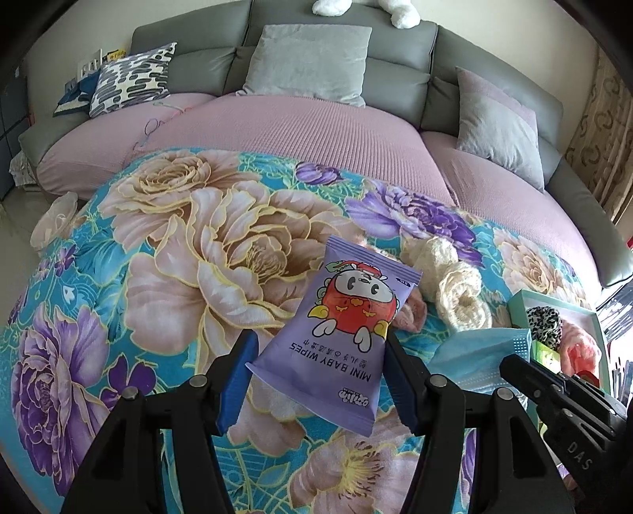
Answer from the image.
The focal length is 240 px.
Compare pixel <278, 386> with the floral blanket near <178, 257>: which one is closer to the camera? pixel <278, 386>
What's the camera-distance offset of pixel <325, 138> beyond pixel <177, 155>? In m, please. roughly 0.093 m
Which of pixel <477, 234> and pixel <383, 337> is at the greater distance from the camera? pixel <477, 234>
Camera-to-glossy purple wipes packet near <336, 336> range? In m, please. roughly 0.110 m
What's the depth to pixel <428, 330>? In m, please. roughly 0.207 m
